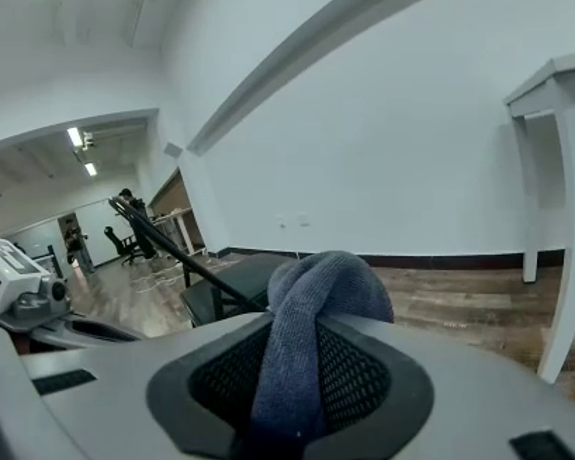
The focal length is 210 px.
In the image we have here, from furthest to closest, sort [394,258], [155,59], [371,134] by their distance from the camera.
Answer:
[155,59], [394,258], [371,134]

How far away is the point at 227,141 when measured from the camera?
196.8 centimetres

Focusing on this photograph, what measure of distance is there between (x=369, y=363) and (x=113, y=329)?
22.8 centimetres

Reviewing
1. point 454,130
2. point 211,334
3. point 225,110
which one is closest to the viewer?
point 211,334

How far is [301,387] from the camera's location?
8.9 centimetres

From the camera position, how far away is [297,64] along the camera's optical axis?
1.109m

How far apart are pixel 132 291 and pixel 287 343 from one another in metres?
3.075

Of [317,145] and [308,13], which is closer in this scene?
[308,13]

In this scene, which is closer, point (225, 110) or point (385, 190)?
point (385, 190)

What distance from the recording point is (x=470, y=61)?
21.07 inches

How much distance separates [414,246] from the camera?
1.073 m

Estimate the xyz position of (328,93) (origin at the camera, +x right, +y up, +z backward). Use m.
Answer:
(0.232, 0.781, -1.062)

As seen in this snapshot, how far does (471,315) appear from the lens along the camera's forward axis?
64.0cm

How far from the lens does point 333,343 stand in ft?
0.281

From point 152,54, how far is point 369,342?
12.118 feet

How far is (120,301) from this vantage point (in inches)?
82.48

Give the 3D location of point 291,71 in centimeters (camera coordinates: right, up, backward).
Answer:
(2.1, 102.6, -116.0)

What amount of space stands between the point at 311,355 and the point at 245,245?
2401 millimetres

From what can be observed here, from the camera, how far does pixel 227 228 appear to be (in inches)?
104.04

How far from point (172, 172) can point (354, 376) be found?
3.826m

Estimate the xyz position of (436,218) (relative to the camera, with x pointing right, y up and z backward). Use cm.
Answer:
(74.6, 4.4, -93.2)

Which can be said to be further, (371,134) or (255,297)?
(371,134)

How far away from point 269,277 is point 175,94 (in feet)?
8.961
